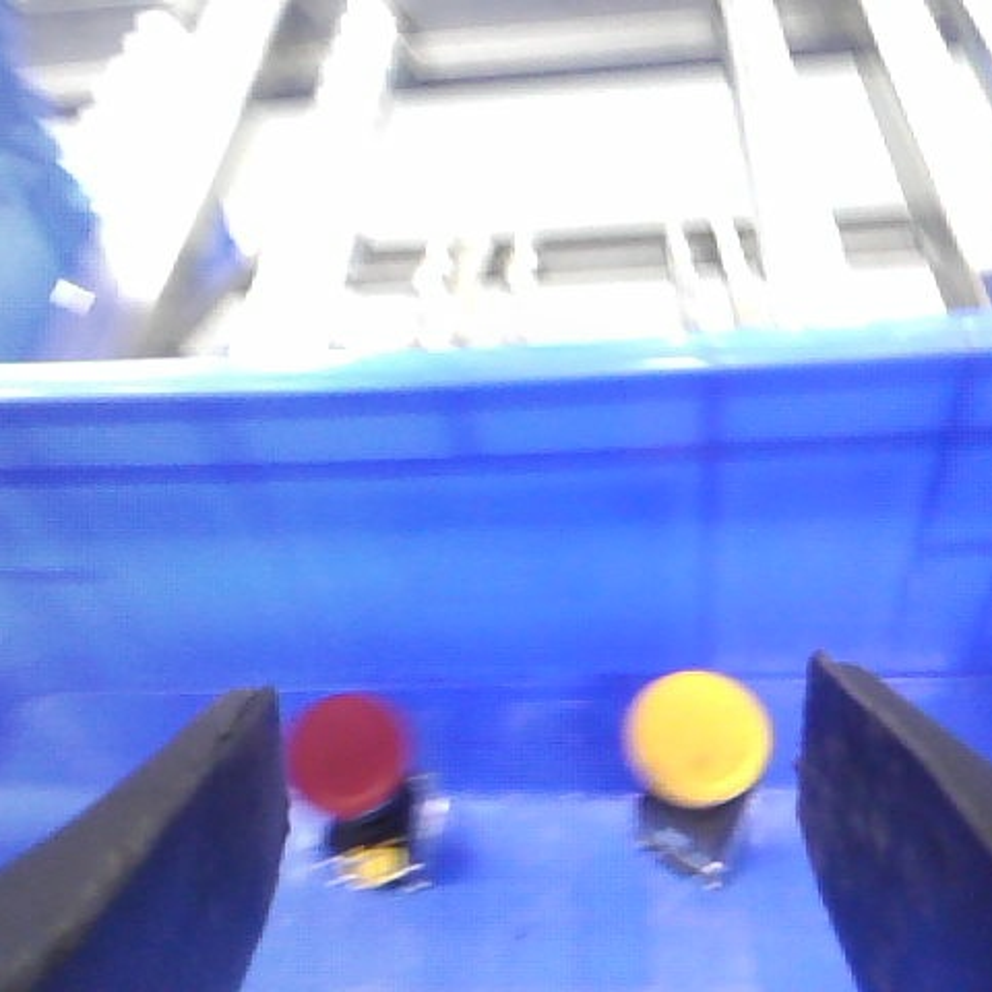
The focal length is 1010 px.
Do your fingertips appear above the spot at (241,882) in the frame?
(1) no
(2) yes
2
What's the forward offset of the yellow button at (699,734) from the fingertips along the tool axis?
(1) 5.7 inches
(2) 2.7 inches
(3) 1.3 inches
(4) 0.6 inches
1
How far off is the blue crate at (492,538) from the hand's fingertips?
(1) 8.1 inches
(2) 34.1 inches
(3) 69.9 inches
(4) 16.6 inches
1
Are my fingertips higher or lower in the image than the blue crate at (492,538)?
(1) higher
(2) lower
2
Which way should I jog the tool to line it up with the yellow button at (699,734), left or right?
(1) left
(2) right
2
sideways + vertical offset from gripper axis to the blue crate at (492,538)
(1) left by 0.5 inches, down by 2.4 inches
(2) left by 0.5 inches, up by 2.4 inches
1
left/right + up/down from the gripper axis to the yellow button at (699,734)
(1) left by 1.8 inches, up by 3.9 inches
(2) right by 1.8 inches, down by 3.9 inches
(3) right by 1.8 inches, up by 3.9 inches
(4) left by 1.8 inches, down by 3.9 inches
2
